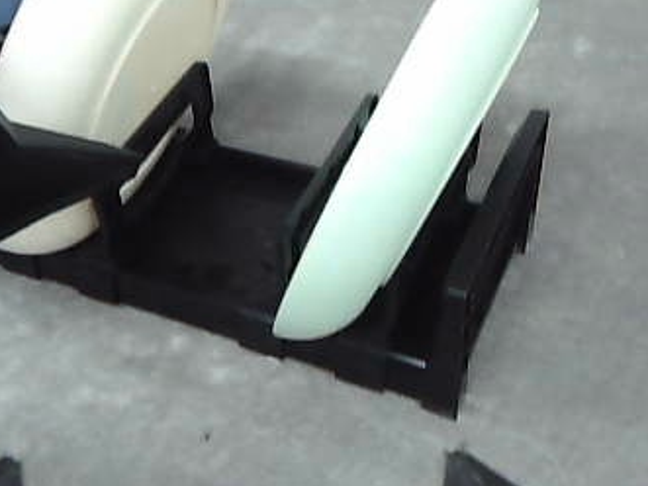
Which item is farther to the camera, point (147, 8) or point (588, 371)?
point (588, 371)

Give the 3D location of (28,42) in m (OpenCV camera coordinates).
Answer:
(-0.112, -0.076, 0.329)

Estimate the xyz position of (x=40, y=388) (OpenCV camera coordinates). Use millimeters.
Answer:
(-134, 69, 405)

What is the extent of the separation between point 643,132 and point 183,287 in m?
0.27

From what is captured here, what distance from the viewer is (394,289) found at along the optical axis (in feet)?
1.16

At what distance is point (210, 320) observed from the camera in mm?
420

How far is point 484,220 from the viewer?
0.36m

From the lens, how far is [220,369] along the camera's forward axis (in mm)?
409

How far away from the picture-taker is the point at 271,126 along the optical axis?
1.753 feet

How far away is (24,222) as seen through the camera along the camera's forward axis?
1.143 feet

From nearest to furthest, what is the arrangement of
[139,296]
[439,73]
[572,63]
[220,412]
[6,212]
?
[439,73] < [6,212] < [220,412] < [139,296] < [572,63]

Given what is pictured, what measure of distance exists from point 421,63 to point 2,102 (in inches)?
6.58

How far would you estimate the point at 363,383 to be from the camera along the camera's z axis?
39.6cm

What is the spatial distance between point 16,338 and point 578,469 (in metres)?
0.27

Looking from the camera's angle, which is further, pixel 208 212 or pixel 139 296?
pixel 208 212

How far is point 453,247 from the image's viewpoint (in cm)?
42.4

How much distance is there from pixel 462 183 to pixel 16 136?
0.22 meters
